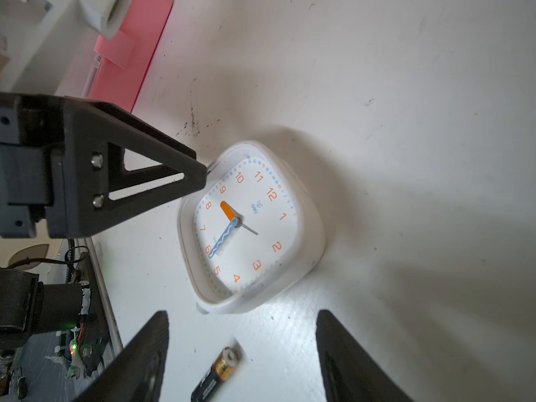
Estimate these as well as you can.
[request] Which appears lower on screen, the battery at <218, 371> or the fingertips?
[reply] In the image, the battery at <218, 371> appears lower than the fingertips.
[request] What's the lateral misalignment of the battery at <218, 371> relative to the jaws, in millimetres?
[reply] 14 mm to the left, roughly.
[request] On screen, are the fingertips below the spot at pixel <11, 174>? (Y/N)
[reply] Y.
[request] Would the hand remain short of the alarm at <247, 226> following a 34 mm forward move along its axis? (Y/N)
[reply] Y
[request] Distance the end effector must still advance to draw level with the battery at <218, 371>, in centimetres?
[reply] Estimated 2.8 cm.
